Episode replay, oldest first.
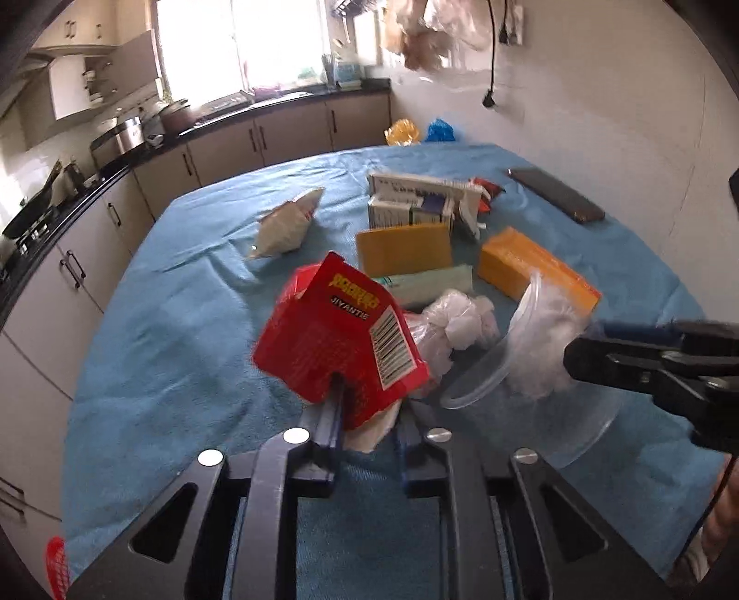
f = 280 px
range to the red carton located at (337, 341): 12 cm
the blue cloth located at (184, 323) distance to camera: 21 cm
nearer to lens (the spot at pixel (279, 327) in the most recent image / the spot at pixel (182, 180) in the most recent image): the spot at pixel (279, 327) in the most recent image
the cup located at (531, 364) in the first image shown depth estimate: 13 cm
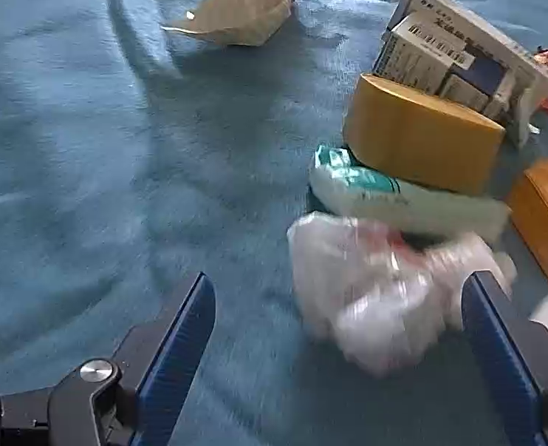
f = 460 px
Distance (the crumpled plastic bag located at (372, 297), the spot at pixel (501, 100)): 15 cm
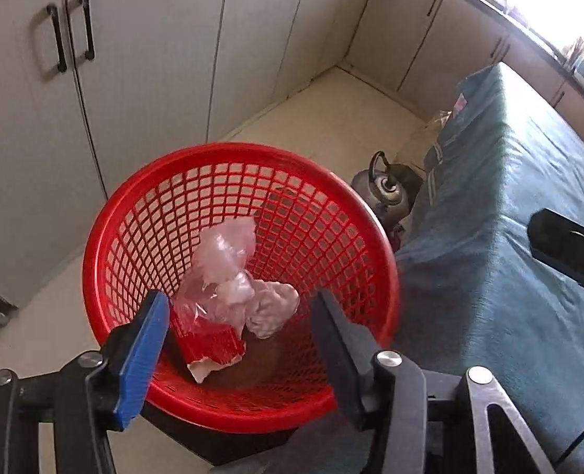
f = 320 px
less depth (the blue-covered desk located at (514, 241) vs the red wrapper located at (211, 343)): the blue-covered desk
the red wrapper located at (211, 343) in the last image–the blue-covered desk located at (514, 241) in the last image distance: 27 cm
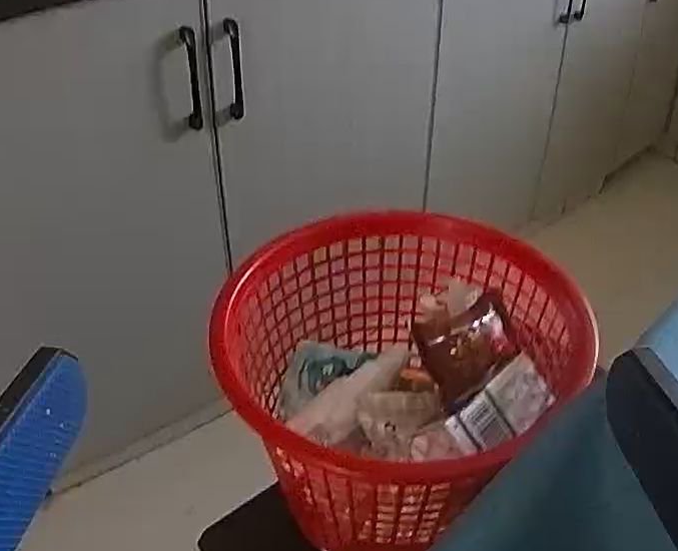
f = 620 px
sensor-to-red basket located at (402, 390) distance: 34 cm
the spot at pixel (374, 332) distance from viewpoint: 45 cm
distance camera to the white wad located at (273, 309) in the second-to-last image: 31 cm
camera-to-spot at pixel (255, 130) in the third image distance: 119 cm
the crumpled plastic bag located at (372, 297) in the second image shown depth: 14 cm
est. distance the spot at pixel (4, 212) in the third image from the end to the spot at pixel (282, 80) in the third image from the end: 16 cm
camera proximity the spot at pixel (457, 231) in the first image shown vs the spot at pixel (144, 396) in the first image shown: the spot at pixel (144, 396) in the first image shown
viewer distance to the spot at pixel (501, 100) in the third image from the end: 22 cm
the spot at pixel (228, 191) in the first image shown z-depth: 41 cm
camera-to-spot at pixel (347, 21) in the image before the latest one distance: 128 cm
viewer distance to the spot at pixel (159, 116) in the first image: 106 cm
